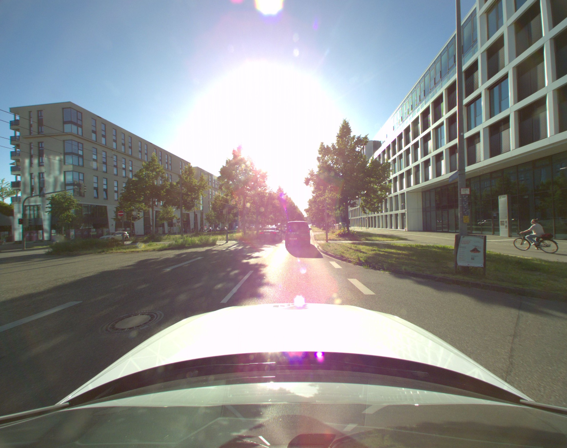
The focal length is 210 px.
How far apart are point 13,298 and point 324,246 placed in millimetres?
11900

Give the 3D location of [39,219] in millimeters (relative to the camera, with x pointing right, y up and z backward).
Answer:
(-46743, 566, -39914)

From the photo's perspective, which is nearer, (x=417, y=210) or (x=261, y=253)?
(x=261, y=253)

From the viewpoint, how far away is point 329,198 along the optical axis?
24.0 m

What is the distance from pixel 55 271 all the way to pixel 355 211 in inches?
2969

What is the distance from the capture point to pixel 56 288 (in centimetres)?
538

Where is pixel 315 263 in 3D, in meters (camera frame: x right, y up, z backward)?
(1.14, -1.59, -8.43)

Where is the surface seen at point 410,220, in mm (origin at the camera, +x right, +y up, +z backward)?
(20371, 343, -35054)

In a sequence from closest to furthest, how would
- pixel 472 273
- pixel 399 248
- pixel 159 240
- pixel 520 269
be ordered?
1. pixel 472 273
2. pixel 520 269
3. pixel 399 248
4. pixel 159 240

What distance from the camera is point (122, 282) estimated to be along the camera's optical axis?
5.86 m

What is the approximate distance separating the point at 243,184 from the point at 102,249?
12211 mm

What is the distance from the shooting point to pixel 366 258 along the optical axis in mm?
8312

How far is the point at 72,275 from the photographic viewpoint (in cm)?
682

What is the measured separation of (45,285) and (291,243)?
1060cm

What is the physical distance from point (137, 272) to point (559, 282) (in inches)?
458

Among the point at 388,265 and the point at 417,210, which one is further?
the point at 417,210

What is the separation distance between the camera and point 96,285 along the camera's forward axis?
5563mm

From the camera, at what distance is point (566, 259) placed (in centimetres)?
886

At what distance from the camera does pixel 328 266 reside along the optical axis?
310 inches

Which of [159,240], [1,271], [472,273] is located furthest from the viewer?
[159,240]

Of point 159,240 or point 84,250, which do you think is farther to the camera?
point 159,240

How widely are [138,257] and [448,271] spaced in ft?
42.4

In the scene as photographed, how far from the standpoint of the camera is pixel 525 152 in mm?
15975
